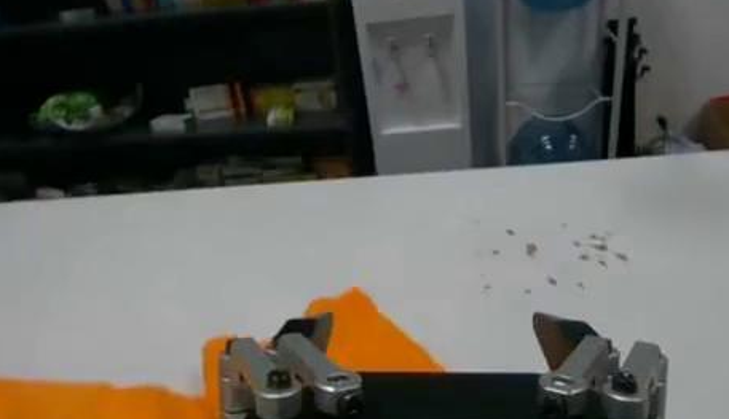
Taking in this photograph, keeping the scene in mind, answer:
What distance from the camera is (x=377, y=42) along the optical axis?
1.435m

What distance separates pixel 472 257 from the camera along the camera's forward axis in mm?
423

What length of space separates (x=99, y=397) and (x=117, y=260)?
0.178 m

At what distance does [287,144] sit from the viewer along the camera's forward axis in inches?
79.44

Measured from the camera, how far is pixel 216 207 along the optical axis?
56.6 cm

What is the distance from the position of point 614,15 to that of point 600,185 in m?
1.376

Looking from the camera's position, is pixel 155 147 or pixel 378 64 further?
pixel 155 147

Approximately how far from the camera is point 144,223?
1.831 ft

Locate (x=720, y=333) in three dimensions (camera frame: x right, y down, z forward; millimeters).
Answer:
(225, 79, 312)

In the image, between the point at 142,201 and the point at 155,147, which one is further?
the point at 155,147

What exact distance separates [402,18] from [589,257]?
1.131 meters

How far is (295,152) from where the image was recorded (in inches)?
79.94

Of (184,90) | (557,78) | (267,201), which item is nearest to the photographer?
(267,201)

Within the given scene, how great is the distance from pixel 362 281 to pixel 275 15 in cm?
157.6

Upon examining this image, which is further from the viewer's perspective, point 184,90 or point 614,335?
point 184,90

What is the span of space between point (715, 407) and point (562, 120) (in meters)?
1.459

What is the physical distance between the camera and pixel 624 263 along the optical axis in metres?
0.384

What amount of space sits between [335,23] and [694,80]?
123.5 cm

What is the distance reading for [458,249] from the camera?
43.5 cm

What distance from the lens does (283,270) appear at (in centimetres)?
45.0

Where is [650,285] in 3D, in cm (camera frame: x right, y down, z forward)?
(20.5, 5.5, 35.9)

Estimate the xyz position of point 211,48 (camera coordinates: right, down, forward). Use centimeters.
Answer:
(-53.7, -57.0, 188.4)

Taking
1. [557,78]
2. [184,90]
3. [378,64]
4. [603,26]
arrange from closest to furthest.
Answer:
[378,64]
[603,26]
[557,78]
[184,90]
